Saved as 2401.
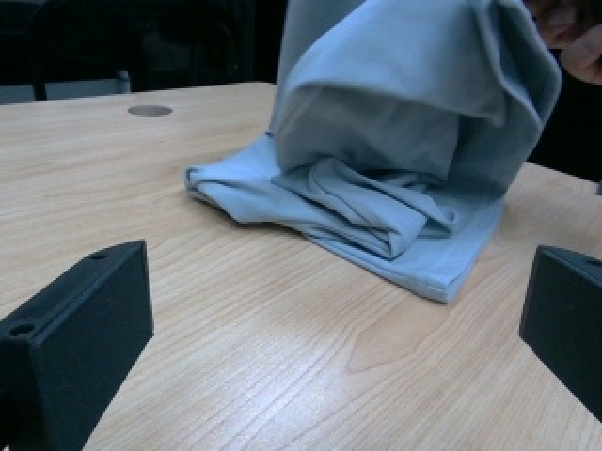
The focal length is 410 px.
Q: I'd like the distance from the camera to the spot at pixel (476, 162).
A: About 30.0 centimeters.
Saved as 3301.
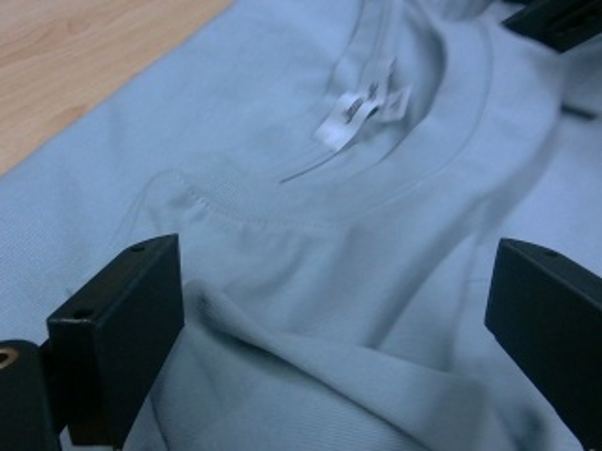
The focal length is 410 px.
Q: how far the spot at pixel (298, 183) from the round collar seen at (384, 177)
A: About 3.1 centimeters.
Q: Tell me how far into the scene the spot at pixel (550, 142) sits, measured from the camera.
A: About 16.9 centimeters.
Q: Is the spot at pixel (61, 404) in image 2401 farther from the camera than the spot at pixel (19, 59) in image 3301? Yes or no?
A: No.
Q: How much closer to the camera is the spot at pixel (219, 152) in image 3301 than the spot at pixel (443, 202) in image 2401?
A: 14.4 centimeters.
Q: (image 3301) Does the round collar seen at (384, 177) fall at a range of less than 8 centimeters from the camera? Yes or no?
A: No.
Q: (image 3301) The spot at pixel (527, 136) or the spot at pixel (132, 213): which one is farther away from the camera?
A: The spot at pixel (527, 136).
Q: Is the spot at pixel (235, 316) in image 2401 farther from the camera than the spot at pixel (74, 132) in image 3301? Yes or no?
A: Yes.
